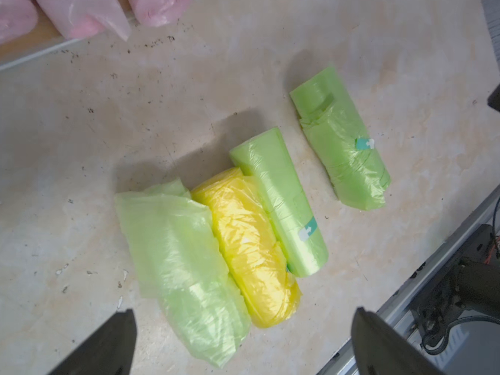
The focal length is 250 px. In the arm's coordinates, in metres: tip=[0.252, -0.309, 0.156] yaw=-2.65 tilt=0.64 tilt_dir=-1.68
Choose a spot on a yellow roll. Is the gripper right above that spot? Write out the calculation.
Yellow roll: at (251, 252)
Where the gripper would land: (192, 263)
Error right in the image ≈ 0.052 m
Error up in the image ≈ -0.001 m
Image right, in the arm's axes = (cos(yaw), sin(yaw)) = (cos(-2.65), sin(-2.65)) = (-0.882, -0.472)
Image up, in the arm's axes = (-sin(yaw), cos(yaw)) = (0.472, -0.882)
Move = error right * image right + error up * image up = 0.052 * (-0.882, -0.472) + (-0.001) * (0.472, -0.882) = (-0.046, -0.024) m
Target = tip + move = (0.252, -0.309) + (-0.046, -0.024) = (0.206, -0.333) m
Distance to move = sqrt((-0.046)^2 + (-0.024)^2) = 0.052 m
Lined up (within 0.02 m)? 0.052 >= 0.02, so no
